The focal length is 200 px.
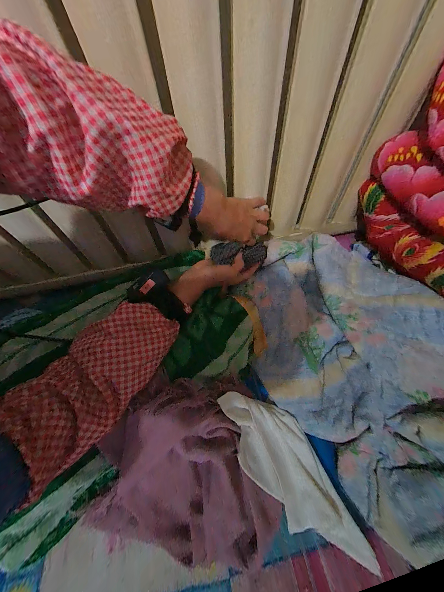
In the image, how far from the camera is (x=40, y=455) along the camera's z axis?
19.6cm

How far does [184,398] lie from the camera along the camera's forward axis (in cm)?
29.5

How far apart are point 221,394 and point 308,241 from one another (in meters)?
0.409

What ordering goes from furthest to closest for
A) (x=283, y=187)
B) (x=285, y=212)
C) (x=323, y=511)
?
(x=285, y=212) → (x=283, y=187) → (x=323, y=511)

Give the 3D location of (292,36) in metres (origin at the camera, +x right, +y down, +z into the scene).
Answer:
(0.089, -0.330, 0.249)

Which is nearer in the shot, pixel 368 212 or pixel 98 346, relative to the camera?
pixel 98 346

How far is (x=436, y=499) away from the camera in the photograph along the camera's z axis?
0.806 ft

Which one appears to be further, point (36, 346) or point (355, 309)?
point (355, 309)

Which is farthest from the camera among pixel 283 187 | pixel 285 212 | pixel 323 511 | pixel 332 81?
pixel 285 212

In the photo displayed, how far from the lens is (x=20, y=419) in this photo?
20.2 centimetres

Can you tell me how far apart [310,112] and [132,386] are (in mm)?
508

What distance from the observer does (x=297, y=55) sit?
10.37 inches

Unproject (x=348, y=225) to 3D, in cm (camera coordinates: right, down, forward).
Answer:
(33.0, -18.5, 51.3)

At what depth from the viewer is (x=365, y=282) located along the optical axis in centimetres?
41.7

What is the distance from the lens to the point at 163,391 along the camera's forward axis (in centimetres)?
29.7

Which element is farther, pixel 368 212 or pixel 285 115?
pixel 368 212

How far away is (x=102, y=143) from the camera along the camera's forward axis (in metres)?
0.173

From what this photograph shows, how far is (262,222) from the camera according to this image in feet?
1.273

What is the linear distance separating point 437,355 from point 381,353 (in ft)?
0.298

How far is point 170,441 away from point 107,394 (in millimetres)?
117

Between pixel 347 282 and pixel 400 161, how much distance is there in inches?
8.61

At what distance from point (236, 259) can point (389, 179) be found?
0.304 meters

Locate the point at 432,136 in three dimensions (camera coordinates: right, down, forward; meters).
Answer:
(0.301, -0.228, 0.280)
